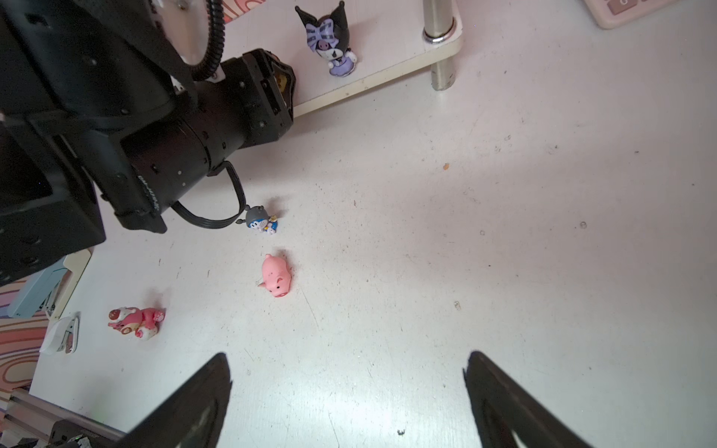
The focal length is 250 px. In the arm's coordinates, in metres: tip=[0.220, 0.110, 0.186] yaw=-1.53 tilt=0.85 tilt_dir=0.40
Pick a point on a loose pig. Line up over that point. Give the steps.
Loose pig: at (275, 274)
Going straight down, the gripper lands at: (413, 333)
Offset right in the picture ≈ -0.158 m
Offset up in the picture ≈ 0.058 m
Picture right, in the arm's axes = (cos(yaw), sin(yaw)) = (cos(-1.53), sin(-1.53)) = (0.041, -0.999)
Picture up, in the arm's axes = (-sin(yaw), cos(yaw)) = (0.999, 0.041)
Move = offset right · picture right + offset up · picture up = -0.158 · (0.041, -0.999) + 0.058 · (0.999, 0.041) = (0.051, 0.160) m
Target = tip + move = (0.220, 0.110) + (0.051, 0.160) = (0.271, 0.270) m
Length of the move = √(0.051² + 0.160²) = 0.168 m
Already lined up (within 0.02 m)? 0.168 ≥ 0.02, so no
